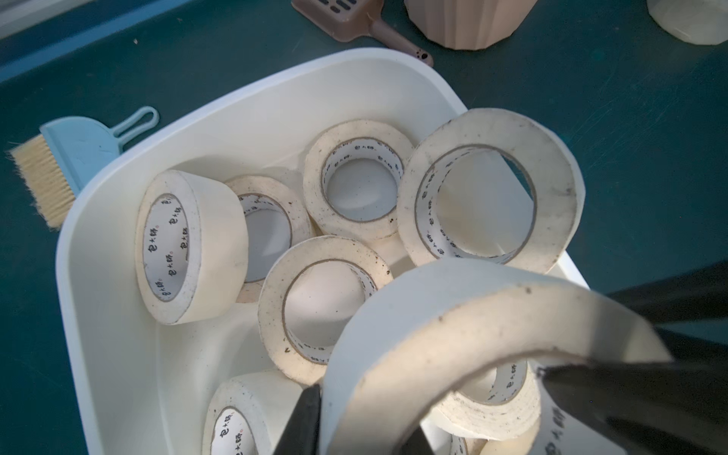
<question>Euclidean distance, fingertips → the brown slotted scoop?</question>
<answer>It's 35 cm.</answer>
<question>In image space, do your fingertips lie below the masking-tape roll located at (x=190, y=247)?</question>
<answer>Yes.</answer>
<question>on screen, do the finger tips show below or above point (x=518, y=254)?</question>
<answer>The finger tips appear below point (x=518, y=254) in the image.</answer>
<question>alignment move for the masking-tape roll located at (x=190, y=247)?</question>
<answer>12 cm left and 0 cm up in the end effector's frame.</answer>
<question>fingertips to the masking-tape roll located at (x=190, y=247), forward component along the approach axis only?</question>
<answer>Looks like 9 cm.</answer>
